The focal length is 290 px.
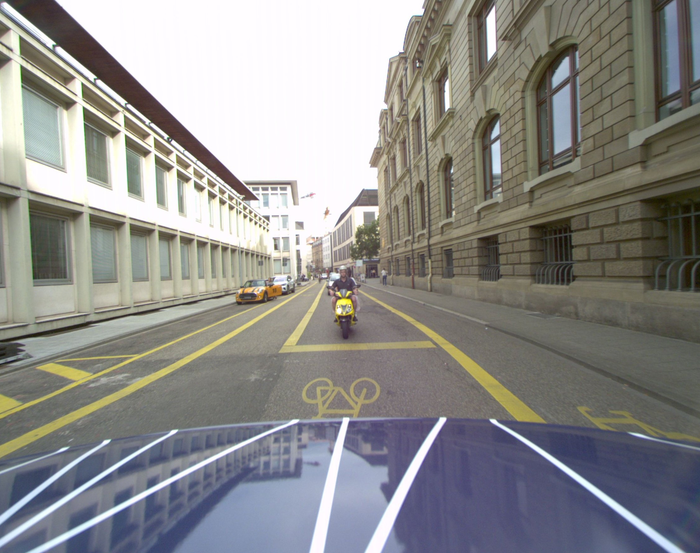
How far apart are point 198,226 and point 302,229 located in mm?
51311

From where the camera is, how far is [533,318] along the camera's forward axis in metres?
8.49

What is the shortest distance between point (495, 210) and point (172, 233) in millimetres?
15424

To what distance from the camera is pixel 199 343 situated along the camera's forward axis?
7.37 metres

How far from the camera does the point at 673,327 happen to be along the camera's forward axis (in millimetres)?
5229

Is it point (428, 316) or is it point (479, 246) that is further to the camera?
point (479, 246)

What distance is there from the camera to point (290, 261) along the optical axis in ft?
139

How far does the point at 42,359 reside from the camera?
20.7 ft

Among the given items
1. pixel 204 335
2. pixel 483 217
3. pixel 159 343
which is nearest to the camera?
pixel 159 343

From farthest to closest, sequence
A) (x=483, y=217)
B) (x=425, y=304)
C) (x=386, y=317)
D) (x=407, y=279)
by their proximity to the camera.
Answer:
(x=407, y=279) → (x=425, y=304) → (x=483, y=217) → (x=386, y=317)

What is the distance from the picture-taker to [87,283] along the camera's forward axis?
9.68 metres

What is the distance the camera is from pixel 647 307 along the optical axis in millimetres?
5620

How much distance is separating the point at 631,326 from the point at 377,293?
51.3ft

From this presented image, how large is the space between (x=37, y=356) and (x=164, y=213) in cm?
1008

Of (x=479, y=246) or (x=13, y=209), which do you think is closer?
(x=13, y=209)

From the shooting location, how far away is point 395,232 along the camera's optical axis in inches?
1095

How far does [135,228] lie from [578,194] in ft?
51.6

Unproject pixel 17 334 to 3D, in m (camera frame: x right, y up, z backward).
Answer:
(-8.77, -1.53, -7.46)

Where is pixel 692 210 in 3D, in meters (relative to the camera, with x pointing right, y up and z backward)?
(6.14, 1.19, -5.19)

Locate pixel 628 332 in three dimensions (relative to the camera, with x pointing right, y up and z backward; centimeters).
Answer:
(583, -116, -606)

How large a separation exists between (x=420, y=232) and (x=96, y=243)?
58.8 feet

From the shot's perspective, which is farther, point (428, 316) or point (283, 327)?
point (428, 316)

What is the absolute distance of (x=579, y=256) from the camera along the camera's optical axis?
7.20 metres
